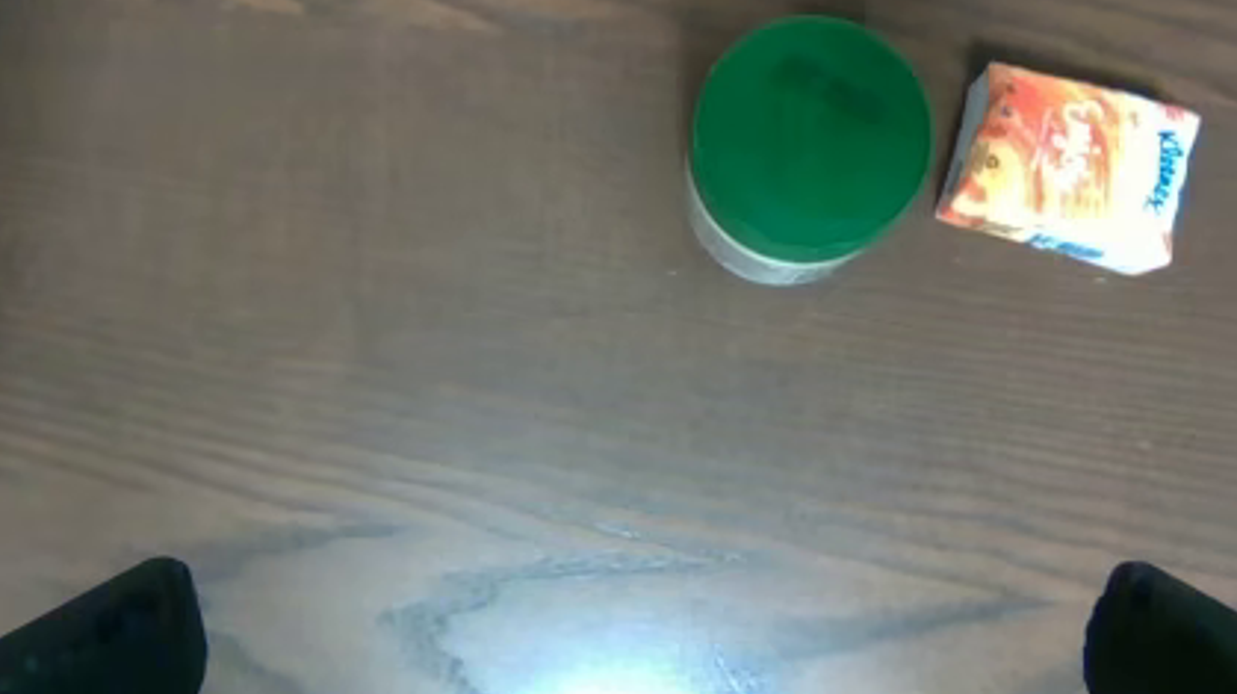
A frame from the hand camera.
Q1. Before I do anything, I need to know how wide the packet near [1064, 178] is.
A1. approximately 7.1 centimetres

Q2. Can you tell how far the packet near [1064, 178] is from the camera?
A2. approximately 30.9 centimetres

